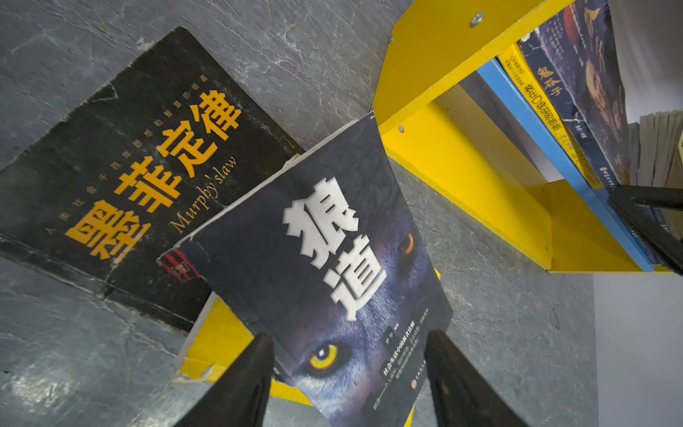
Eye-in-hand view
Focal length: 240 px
Q1. Turn the image a quarter turn anticlockwise: which of the black book at (129, 166) or the dark wolf-eye book at (314, 259) is then nearer the left-hand edge?
A1. the black book

Q2. Sweeping a vertical line from the image's left edge toward its right, would it reach the black book at (129, 166) before the dark wolf-eye book at (314, 259)?
A2. yes

Q3. Suppose the image is mirrored top-to-bottom; is the dark wolf-eye book at (314, 259) then positioned higher in it than the black book at (129, 166)?
A3. yes

Q4. If the gripper slid straight sideways into the black book at (129, 166), which side of the black book at (129, 166), as the camera sees it, would not take the hit, left or right?
A4. left

